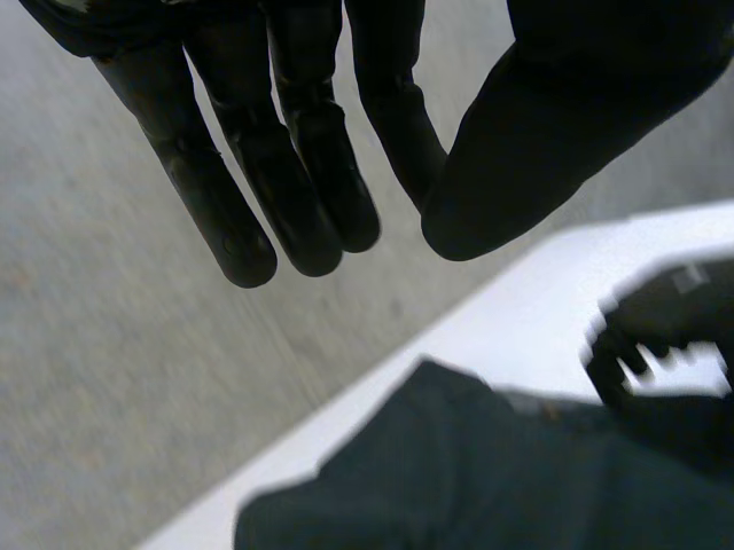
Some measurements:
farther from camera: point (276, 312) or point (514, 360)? Probably point (276, 312).
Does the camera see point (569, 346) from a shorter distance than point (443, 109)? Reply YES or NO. YES.
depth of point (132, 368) About 641 mm from the camera.
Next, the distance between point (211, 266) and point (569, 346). ~518 mm
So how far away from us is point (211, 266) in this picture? Roughly 691 mm from the viewpoint.
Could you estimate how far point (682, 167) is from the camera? 1229 mm.
